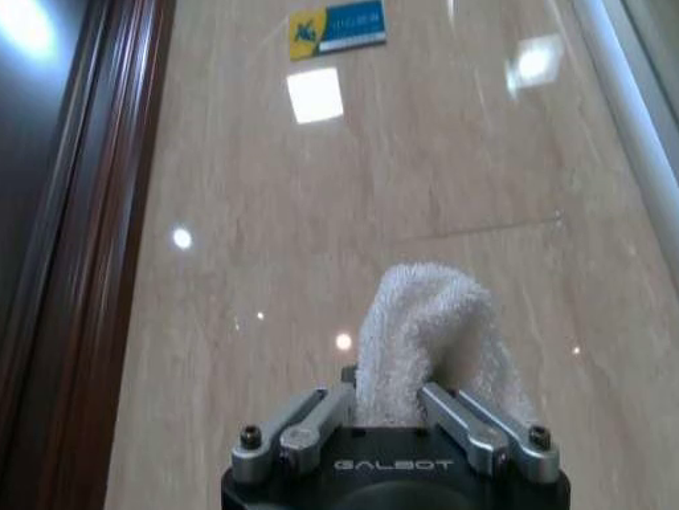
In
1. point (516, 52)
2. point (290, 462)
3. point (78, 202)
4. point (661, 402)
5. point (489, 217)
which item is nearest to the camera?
point (290, 462)

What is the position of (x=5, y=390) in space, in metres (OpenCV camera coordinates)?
(-0.388, 0.117, 0.519)

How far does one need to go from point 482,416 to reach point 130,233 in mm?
393

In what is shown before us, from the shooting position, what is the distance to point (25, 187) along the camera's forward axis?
627mm

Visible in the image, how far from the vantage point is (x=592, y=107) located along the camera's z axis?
43.5 centimetres

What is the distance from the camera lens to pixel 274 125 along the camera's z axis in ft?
1.62

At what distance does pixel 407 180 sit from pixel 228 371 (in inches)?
8.63

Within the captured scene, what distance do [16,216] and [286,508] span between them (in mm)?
666

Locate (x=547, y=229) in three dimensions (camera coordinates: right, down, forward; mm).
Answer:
(192, -18, 390)

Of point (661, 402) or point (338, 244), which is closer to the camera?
point (661, 402)

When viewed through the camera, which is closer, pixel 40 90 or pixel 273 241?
pixel 273 241

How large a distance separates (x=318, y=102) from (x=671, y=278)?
1.210 ft

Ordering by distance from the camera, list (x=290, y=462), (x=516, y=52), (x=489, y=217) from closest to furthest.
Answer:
(x=290, y=462) → (x=489, y=217) → (x=516, y=52)

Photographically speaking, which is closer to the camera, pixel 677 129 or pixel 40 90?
pixel 677 129

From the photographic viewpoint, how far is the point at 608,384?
33.1 centimetres

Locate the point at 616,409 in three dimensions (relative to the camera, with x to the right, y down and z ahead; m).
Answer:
(0.213, 0.089, 0.324)

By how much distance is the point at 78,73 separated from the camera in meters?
0.71

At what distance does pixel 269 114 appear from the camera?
1.643ft

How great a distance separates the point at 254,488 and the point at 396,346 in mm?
71

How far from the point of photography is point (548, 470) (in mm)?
121

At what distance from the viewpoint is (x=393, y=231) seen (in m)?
0.42

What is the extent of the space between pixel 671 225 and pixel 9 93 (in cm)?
90.5

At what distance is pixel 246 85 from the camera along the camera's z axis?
0.52 m
